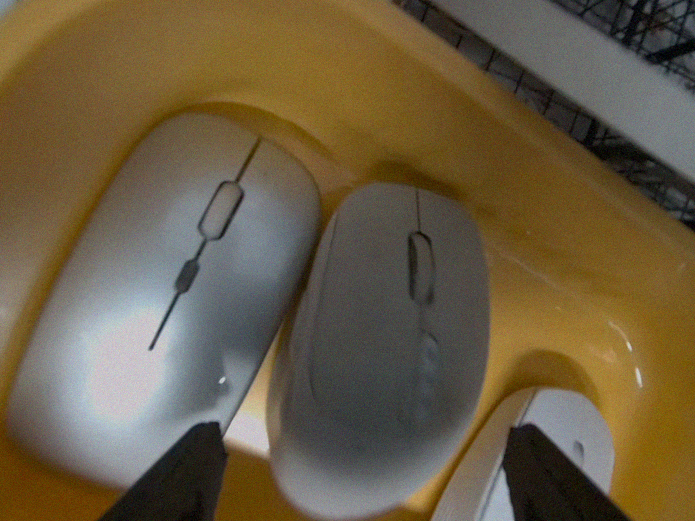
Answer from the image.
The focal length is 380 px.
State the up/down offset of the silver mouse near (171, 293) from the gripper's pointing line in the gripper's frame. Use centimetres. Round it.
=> 3 up
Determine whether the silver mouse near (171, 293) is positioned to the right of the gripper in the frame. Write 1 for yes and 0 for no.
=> 0
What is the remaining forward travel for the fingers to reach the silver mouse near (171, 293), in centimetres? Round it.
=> 2
